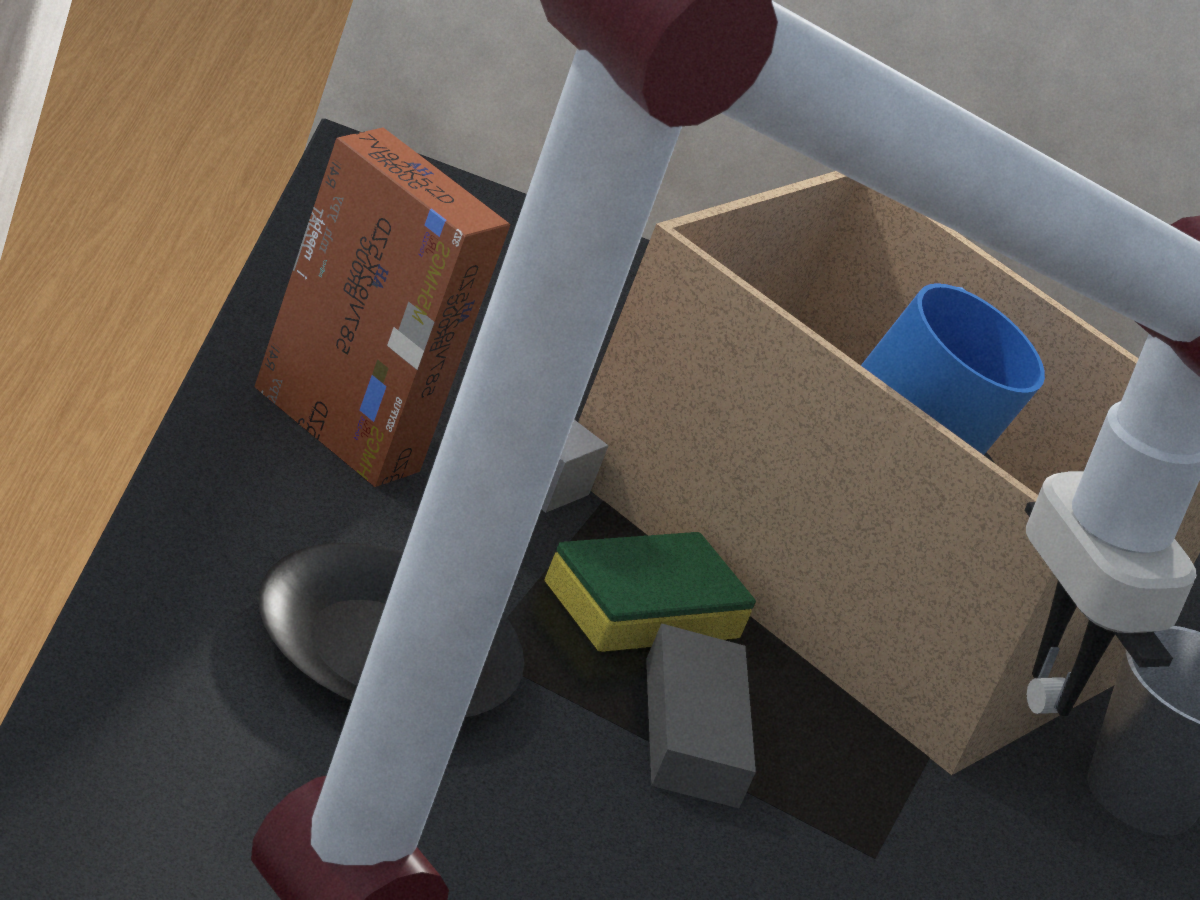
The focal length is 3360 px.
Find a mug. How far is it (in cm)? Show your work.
Pixel: (959, 363)
Endpoints: (900, 315), (1020, 409)
Size in the image = sqrt((1020 - 900)**2 + (409 - 315)**2) = 152 px
Physical size ~ 8.4 cm
Distance from the camera = focal length * physical size / size in the image = 3360 * 8.4 / 152 = 185.7 cm
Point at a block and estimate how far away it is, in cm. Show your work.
Pixel: (699, 716)
Endpoints: (649, 717), (750, 713)
Size in the image = sqrt((750 - 649)**2 + (717 - 713)**2) = 101 px
Physical size ~ 5.4 cm
Distance from the camera = focal length * physical size / size in the image = 3360 * 5.4 / 101 = 179.6 cm
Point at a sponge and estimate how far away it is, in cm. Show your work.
Pixel: (648, 589)
Endpoints: (558, 598), (742, 584)
Size in the image = sqrt((742 - 558)**2 + (598 - 584)**2) = 185 px
Physical size ~ 10.5 cm
Distance from the camera = focal length * physical size / size in the image = 3360 * 10.5 / 185 = 190.7 cm
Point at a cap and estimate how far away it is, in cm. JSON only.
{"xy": [1044, 694], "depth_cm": 169.1}
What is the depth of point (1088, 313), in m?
2.279
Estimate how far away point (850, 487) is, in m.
1.824
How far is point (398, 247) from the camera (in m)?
1.817
